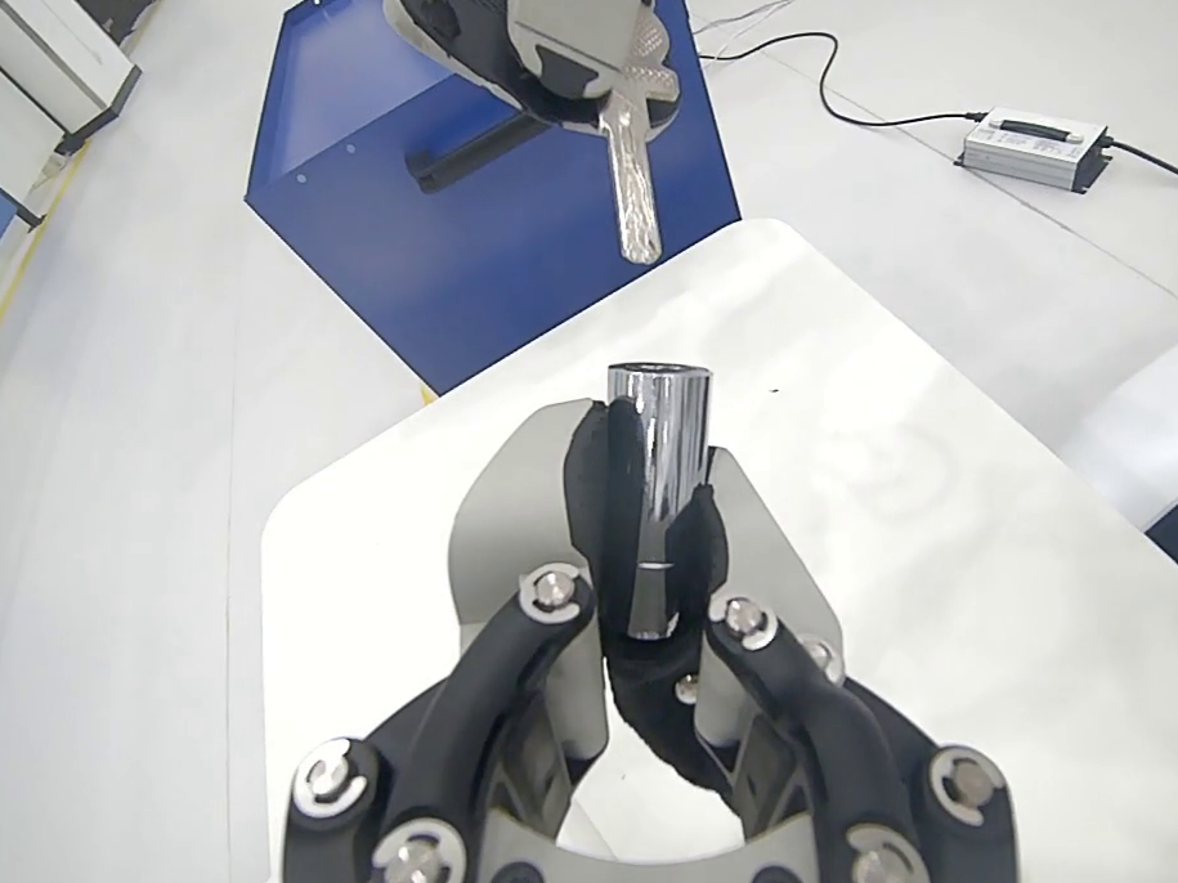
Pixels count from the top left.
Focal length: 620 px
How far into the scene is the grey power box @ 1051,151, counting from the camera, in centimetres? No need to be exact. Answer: Its depth is about 125 cm.
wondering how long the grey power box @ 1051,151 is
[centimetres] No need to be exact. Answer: Somewhere around 29 cm.
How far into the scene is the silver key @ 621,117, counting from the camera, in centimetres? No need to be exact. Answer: It's roughly 12 cm from the lens.
